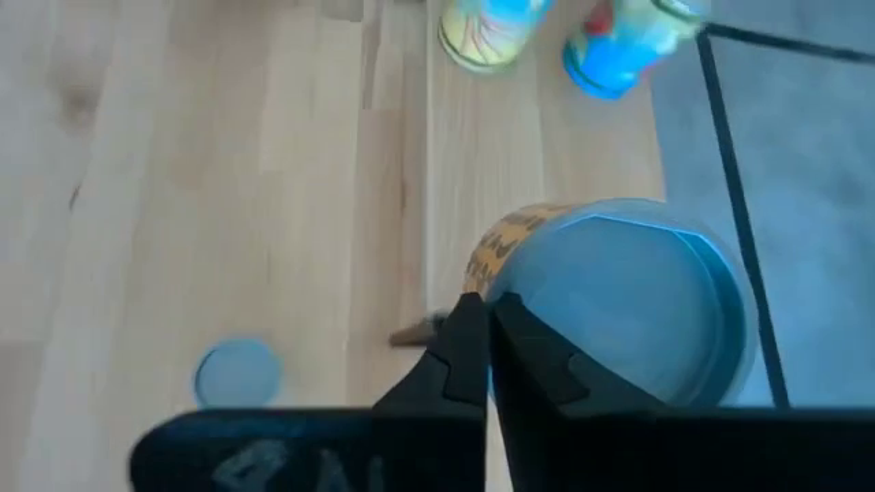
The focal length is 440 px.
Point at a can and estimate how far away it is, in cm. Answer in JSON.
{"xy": [487, 26], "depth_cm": 29.7}
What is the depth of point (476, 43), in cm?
31.2
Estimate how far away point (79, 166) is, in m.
0.388
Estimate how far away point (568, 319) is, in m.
0.121
